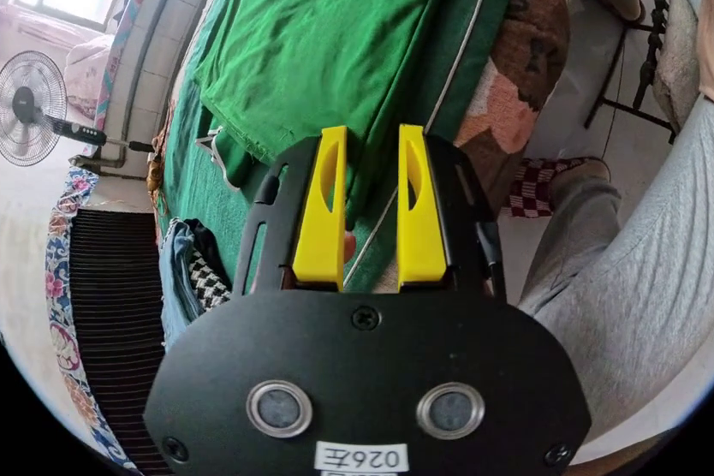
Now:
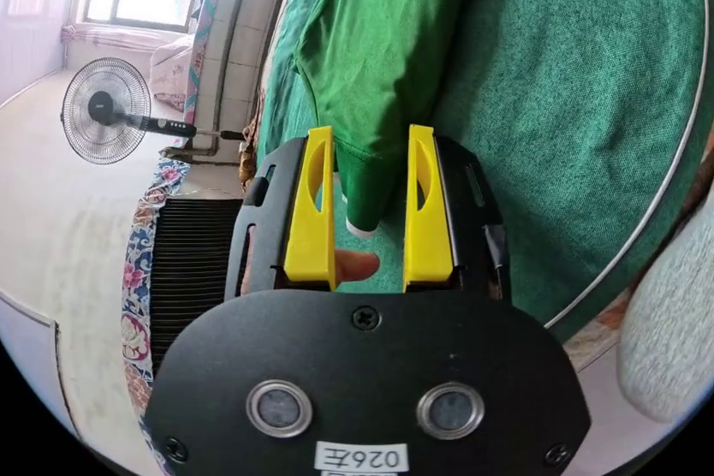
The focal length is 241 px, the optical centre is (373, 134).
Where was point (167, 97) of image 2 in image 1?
[78, 101]
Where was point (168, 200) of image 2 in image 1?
[79, 210]
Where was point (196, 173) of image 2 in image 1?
[104, 185]
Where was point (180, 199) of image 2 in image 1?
[90, 209]
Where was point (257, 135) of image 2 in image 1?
[165, 146]
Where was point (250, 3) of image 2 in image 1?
[170, 13]
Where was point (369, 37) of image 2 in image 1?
[256, 68]
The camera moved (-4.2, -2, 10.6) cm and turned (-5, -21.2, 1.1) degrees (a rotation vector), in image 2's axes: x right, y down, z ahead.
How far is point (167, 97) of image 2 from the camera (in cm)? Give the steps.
Match in image 1: (78, 101)
Lens distortion: too large to triangulate
Depth by eye: about 188.7 cm
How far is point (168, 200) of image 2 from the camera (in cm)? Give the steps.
Match in image 1: (79, 210)
Lens distortion: too large to triangulate
Depth by eye: about 89.1 cm
